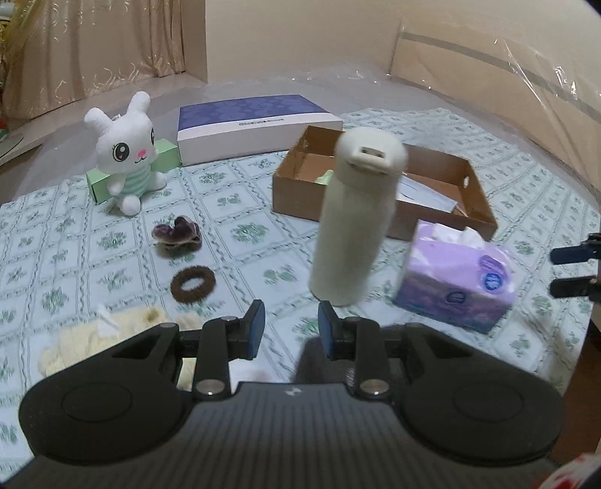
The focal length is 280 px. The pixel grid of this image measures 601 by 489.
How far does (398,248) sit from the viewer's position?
37.2cm

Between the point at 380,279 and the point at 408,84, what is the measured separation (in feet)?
4.99

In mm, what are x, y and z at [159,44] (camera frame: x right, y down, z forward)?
(-868, -1255, 1356)

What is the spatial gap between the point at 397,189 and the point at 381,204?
20 millimetres

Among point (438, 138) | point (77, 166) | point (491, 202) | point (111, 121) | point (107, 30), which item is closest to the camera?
point (111, 121)

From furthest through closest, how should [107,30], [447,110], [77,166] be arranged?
[107,30], [447,110], [77,166]

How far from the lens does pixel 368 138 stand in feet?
0.68

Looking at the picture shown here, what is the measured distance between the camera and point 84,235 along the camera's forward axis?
0.36 m

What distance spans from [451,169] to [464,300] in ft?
1.11

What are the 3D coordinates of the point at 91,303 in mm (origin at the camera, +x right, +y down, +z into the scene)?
(-244, 80, 272)

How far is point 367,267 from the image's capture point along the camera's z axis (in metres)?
0.27

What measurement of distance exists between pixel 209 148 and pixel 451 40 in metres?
1.55

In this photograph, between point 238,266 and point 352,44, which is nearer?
point 238,266

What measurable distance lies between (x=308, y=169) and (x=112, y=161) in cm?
34.2

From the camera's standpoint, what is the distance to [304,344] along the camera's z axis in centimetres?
26.3

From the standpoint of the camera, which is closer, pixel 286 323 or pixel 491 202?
pixel 286 323

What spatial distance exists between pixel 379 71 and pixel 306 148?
1.45 metres

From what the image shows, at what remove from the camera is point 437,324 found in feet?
0.91

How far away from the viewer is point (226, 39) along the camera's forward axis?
103.1cm

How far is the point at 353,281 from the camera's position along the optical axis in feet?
0.92

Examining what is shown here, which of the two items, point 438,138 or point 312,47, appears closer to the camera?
point 438,138

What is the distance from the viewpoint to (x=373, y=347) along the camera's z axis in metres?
0.08

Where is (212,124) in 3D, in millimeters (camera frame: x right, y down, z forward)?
(-166, -235, 537)
